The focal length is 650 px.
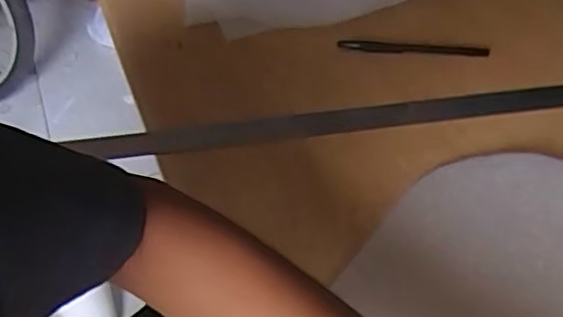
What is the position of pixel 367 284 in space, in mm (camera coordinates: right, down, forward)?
(60, 88, 453)

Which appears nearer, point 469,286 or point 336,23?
point 469,286

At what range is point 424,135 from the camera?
568 millimetres

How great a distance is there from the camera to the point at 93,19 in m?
1.904

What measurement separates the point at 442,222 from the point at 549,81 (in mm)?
215

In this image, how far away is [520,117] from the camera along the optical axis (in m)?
0.583

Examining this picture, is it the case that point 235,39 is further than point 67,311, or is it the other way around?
point 67,311

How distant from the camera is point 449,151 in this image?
556 mm

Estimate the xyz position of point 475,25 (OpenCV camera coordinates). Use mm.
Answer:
(200, -137, 676)

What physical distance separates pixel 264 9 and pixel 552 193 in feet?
1.132

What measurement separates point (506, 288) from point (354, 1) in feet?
1.186

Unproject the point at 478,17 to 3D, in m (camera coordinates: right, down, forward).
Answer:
(0.206, -0.147, 0.685)

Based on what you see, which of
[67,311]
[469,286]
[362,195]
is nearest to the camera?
[469,286]

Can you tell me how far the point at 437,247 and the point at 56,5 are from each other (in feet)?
5.857

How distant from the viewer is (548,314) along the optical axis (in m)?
0.440

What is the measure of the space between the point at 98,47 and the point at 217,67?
137.0cm

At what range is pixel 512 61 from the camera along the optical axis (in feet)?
2.092

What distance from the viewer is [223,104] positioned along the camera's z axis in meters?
0.645

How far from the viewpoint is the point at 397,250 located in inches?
18.72

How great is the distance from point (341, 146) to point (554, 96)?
207 mm

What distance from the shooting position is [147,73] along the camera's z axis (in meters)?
0.665

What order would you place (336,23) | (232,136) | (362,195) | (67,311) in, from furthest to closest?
(67,311)
(336,23)
(232,136)
(362,195)

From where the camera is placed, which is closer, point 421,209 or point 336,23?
point 421,209
